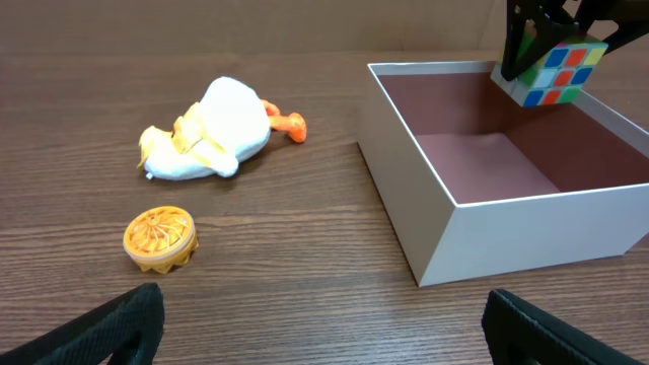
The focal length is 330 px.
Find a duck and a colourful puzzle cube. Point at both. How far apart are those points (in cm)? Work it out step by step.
Duck: pixel (217, 136), depth ≈ 30.2 cm
Colourful puzzle cube: pixel (551, 81), depth ≈ 29.2 cm
Offset across the image ≈ 30.5 cm
Depth offset = 30.2 - 29.2 = 1.0 cm
Straight-line distance = sqrt(offset across the image^2 + depth offset^2) = sqrt(30.5^2 + 1.0^2) = 30.5 cm
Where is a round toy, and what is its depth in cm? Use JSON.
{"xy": [160, 242], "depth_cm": 24.4}
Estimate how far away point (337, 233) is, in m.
0.287
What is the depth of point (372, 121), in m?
0.321
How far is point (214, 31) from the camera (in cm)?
53.5
